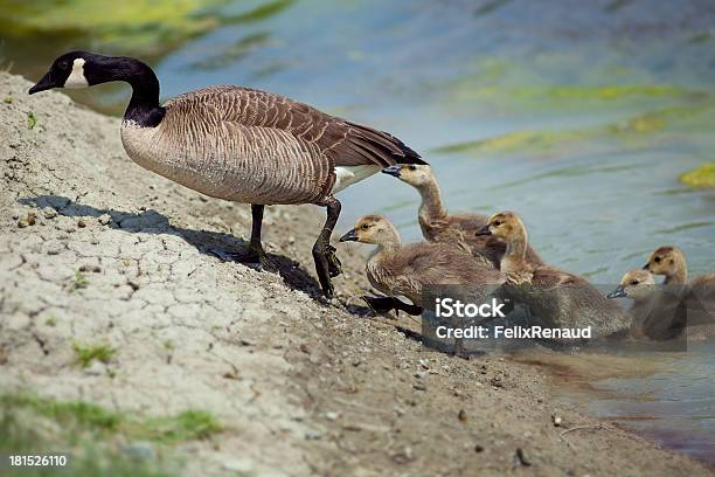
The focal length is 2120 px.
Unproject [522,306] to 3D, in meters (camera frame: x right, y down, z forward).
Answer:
(1.55, 0.64, 19.83)

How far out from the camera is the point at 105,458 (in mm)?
10844

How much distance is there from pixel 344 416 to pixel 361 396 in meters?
0.67

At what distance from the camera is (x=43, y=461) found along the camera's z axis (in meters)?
10.6

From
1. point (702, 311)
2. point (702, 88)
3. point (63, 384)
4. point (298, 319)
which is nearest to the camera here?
point (63, 384)

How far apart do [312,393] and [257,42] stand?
25108 mm

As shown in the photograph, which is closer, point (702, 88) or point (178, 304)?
point (178, 304)

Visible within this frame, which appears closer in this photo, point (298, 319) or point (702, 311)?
point (298, 319)

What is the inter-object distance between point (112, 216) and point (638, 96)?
15704mm

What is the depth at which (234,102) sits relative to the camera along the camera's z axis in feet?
54.9

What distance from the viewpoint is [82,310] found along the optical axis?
536 inches

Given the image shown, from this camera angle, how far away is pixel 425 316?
18.3 m

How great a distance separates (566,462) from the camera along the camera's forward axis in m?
13.3

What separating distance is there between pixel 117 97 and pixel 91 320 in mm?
18496

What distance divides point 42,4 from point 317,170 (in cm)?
2788

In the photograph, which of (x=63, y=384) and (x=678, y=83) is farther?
(x=678, y=83)

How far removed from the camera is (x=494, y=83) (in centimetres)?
3269

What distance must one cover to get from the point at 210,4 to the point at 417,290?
25768 millimetres

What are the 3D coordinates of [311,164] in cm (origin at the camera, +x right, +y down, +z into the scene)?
(-37, -59, 1691)

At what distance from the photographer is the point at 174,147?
53.3 feet

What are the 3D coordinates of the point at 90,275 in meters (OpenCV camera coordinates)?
(-1.83, 0.25, 14.53)

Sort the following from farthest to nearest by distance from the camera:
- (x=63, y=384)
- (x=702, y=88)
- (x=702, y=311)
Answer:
(x=702, y=88) → (x=702, y=311) → (x=63, y=384)

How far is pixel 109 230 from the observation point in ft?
52.4
